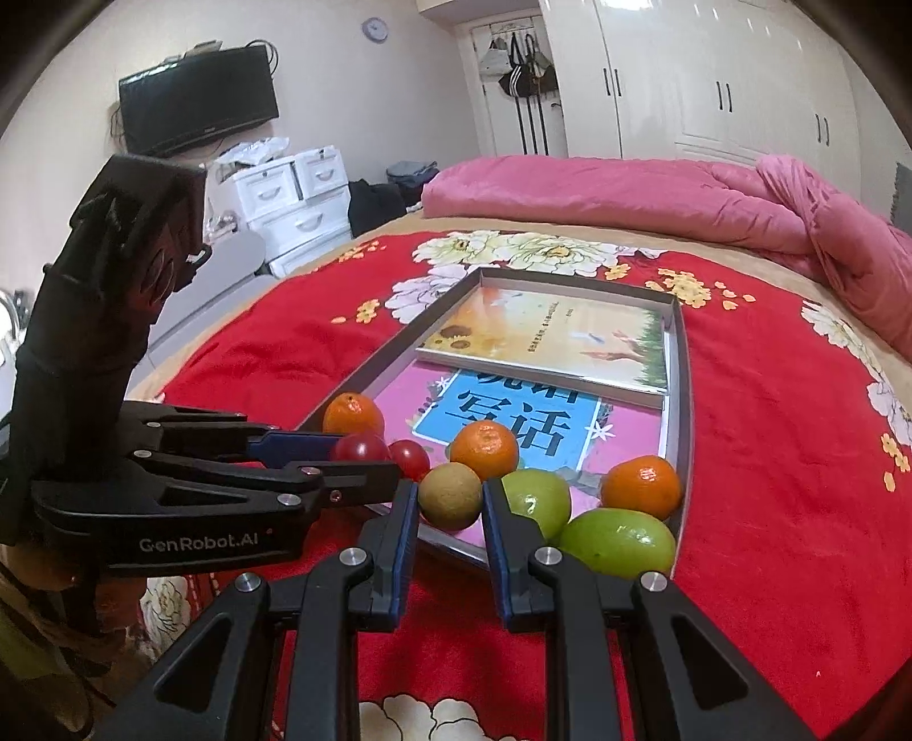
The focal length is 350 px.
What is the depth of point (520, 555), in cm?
7.8
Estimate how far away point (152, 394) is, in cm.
37.9
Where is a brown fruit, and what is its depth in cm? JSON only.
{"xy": [450, 495], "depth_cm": 10.7}
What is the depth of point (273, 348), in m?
0.37
